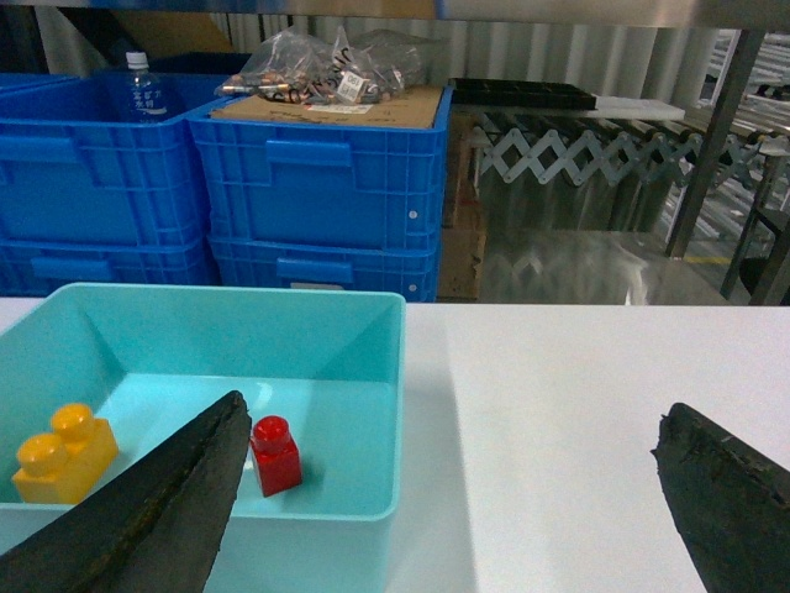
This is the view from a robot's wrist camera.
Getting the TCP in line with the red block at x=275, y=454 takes 10.3 centimeters left and 20.1 centimeters down.
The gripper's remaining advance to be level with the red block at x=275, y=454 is 18.0 centimeters.
